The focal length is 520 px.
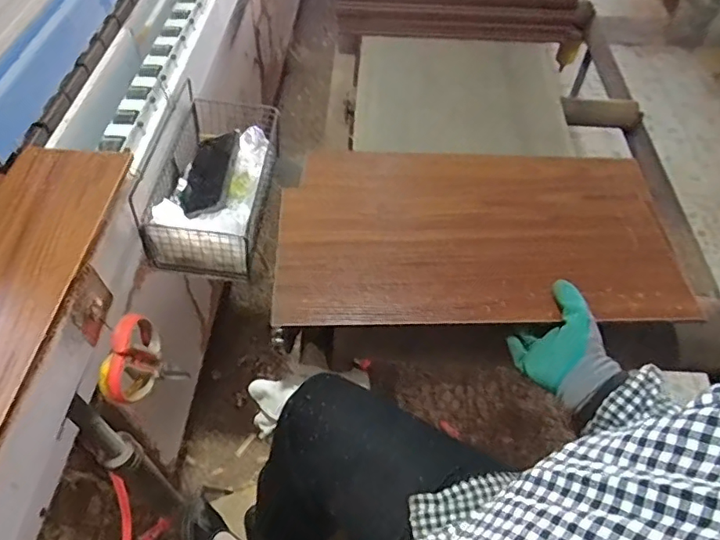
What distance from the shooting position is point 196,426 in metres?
1.279

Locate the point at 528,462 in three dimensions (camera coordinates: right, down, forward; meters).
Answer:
(0.392, 0.451, 1.253)

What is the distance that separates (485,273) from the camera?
25.44 inches

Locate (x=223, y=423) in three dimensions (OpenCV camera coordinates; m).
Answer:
(-0.353, 0.397, 1.321)

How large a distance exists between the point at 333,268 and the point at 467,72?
53.0cm

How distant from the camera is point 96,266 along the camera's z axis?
1.689 feet

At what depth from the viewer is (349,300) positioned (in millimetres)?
615

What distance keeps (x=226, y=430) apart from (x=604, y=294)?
1006 millimetres

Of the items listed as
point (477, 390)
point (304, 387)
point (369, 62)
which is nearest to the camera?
point (304, 387)

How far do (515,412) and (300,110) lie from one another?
1197 mm

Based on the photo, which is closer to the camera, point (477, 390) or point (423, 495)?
point (423, 495)

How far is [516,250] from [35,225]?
0.543 metres

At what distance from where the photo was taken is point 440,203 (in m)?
0.726

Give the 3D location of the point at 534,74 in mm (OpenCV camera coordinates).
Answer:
(317, -356, 978)

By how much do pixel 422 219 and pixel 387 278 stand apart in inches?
4.65

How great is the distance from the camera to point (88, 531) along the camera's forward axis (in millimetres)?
1143

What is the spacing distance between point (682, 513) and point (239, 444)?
1.197 metres

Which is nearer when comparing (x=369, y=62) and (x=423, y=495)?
(x=423, y=495)

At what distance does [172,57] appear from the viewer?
0.671m

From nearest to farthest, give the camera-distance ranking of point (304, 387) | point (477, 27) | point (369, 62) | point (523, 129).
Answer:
point (304, 387) → point (523, 129) → point (369, 62) → point (477, 27)

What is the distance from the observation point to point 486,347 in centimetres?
71.5

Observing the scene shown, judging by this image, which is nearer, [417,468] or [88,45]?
[417,468]

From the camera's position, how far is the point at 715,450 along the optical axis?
0.270 metres
